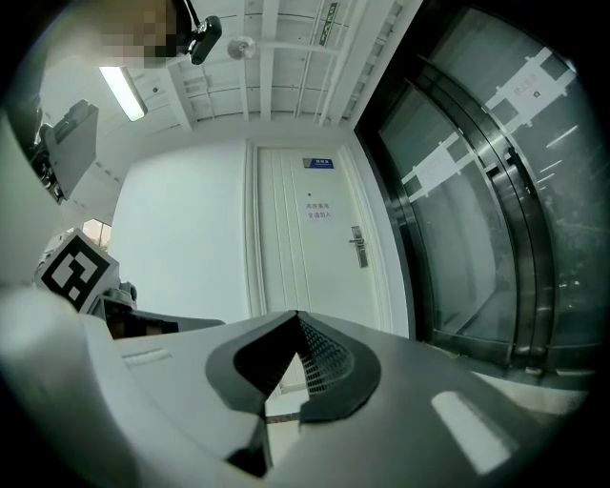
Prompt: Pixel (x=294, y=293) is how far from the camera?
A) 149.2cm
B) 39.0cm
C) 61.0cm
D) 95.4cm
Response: D) 95.4cm

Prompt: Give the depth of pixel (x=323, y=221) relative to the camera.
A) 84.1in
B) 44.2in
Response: B) 44.2in

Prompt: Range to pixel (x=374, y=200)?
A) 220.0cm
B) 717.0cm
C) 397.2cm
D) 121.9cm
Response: D) 121.9cm

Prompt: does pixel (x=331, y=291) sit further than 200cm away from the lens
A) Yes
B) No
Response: B) No

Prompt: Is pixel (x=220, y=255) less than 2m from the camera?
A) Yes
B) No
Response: A) Yes

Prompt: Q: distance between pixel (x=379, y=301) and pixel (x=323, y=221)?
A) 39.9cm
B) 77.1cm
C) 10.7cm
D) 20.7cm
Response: B) 77.1cm

